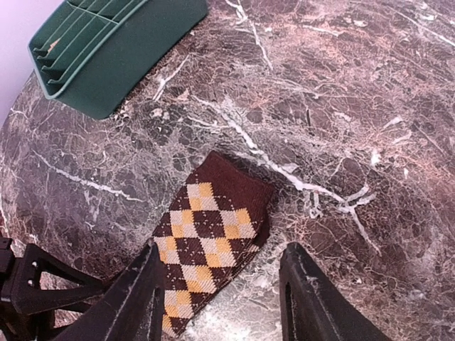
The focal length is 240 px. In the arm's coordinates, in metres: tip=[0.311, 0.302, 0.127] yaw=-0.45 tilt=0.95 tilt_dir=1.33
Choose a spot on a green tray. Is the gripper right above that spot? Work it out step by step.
Green tray: pixel (116, 35)
Where the gripper would land: (265, 251)
Error right in the image ≈ -0.126 m
Error up in the image ≈ 0.202 m
Image right, in the arm's axes = (cos(yaw), sin(yaw)) = (cos(-0.45), sin(-0.45)) = (0.900, -0.435)
Image up, in the arm's axes = (-sin(yaw), cos(yaw)) = (0.435, 0.900)
Move = error right * image right + error up * image up = -0.126 * (0.900, -0.435) + 0.202 * (0.435, 0.900) = (-0.026, 0.237) m
New position = tip + move = (0.311, 0.302) + (-0.026, 0.237) = (0.285, 0.539) m
Length of the move = sqrt((-0.026)^2 + 0.237^2) = 0.238 m
Lined up (within 0.02 m)? 0.238 >= 0.02, so no
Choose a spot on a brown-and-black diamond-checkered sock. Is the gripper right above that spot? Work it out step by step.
Brown-and-black diamond-checkered sock: pixel (212, 231)
Where the gripper would land: (265, 251)
Error right in the image ≈ -0.040 m
Error up in the image ≈ 0.017 m
Image right, in the arm's axes = (cos(yaw), sin(yaw)) = (cos(-0.45), sin(-0.45)) = (0.900, -0.435)
Image up, in the arm's axes = (-sin(yaw), cos(yaw)) = (0.435, 0.900)
Move = error right * image right + error up * image up = -0.040 * (0.900, -0.435) + 0.017 * (0.435, 0.900) = (-0.029, 0.033) m
New position = tip + move = (0.311, 0.302) + (-0.029, 0.033) = (0.282, 0.335) m
Length of the move = sqrt((-0.029)^2 + 0.033^2) = 0.044 m
Lined up (within 0.02 m)? 0.044 >= 0.02, so no
